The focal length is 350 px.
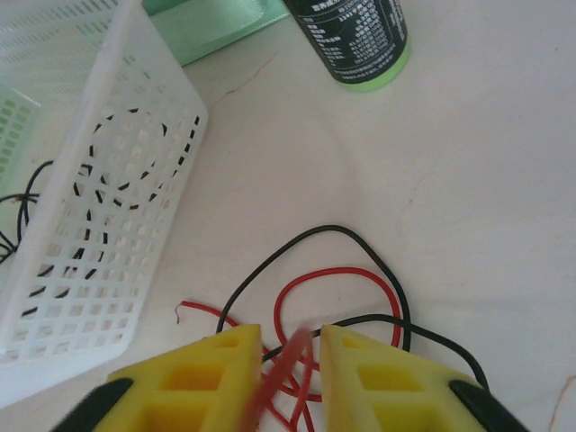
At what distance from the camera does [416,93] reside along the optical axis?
19.4 centimetres

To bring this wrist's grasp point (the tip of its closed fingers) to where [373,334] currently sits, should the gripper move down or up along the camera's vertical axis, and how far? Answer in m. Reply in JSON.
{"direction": "down", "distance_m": 0.024}

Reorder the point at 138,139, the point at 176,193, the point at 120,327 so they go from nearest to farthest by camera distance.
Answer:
the point at 138,139
the point at 120,327
the point at 176,193

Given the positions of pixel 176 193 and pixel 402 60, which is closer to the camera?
pixel 402 60

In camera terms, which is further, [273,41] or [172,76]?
[273,41]

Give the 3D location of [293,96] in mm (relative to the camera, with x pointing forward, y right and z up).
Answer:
(236, 5, 80)

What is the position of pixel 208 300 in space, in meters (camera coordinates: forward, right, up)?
(0.226, -0.050, -0.054)

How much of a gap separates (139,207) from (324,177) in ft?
0.368

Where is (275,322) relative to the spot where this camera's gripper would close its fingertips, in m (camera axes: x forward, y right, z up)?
(0.101, -0.007, -0.025)

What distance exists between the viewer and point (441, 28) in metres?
0.196

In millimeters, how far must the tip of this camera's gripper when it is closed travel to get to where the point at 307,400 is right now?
103

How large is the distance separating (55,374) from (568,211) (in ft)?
0.834

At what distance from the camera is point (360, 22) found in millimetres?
162

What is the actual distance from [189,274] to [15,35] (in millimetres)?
266

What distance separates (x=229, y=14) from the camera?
0.234 m

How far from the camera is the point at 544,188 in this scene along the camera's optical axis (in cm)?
15.2

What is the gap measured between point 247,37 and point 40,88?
26.4 centimetres

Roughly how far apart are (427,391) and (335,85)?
19.5 centimetres

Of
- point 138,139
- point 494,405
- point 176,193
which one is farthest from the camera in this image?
point 176,193

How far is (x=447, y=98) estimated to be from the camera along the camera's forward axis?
0.184m

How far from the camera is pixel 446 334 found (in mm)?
156

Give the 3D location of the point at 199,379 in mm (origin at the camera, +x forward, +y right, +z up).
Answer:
(74, -18, -34)

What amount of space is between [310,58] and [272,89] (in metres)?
0.033

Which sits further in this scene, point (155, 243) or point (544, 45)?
point (155, 243)

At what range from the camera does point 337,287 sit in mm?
186

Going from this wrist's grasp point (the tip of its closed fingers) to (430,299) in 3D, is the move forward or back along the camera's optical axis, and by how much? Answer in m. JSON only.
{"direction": "forward", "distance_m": 0.069}

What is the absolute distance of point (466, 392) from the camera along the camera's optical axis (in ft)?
0.200
